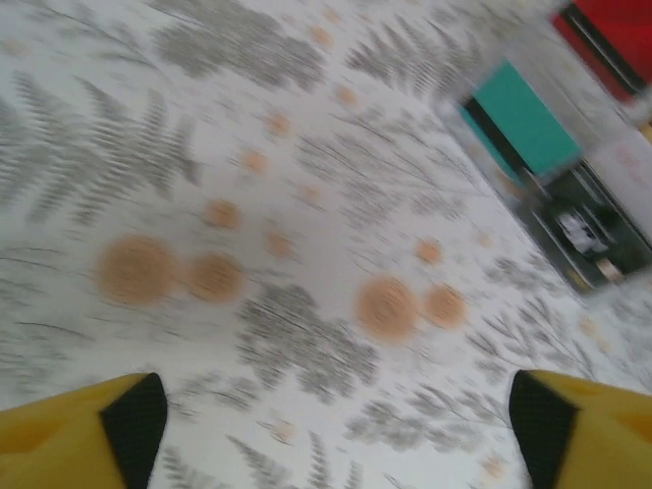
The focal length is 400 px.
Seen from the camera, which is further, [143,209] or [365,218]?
[365,218]

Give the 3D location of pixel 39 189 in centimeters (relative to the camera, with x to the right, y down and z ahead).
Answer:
(-15.9, -3.0, 21.5)

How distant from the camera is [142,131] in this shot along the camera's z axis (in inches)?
9.58

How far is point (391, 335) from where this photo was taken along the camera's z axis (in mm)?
245

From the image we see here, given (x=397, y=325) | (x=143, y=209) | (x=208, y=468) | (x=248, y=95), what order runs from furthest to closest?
(x=248, y=95), (x=397, y=325), (x=143, y=209), (x=208, y=468)

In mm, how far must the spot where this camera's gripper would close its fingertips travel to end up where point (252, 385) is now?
132

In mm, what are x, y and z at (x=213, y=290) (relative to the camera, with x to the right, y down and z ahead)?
(-65, 26, 223)

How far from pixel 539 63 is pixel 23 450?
34.6 centimetres

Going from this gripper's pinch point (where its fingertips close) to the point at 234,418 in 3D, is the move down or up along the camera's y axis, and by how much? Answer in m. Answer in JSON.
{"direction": "down", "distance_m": 0.055}

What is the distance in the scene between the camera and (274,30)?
0.303 meters

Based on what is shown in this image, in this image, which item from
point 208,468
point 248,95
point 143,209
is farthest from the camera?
point 248,95

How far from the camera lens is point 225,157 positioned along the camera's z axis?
0.832 feet

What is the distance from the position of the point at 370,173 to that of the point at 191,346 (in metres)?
0.163

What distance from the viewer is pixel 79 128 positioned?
9.16 inches

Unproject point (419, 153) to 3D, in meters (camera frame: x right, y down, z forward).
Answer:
(0.068, -0.070, 0.302)

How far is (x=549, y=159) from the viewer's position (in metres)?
0.284

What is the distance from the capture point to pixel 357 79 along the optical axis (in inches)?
12.18

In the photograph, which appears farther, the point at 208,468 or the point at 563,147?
the point at 563,147

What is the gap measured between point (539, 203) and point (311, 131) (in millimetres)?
177

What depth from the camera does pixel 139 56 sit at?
0.857ft

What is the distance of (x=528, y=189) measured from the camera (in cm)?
29.8

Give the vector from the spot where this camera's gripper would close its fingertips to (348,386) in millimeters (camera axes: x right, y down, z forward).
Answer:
(9, 46, 133)

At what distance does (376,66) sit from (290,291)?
7.92 inches

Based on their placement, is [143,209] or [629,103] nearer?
[143,209]

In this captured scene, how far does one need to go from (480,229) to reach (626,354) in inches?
5.64

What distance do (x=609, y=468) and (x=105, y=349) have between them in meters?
0.208

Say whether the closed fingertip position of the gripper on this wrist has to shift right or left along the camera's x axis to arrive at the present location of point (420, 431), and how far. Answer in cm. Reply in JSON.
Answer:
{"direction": "right", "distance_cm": 5.1}
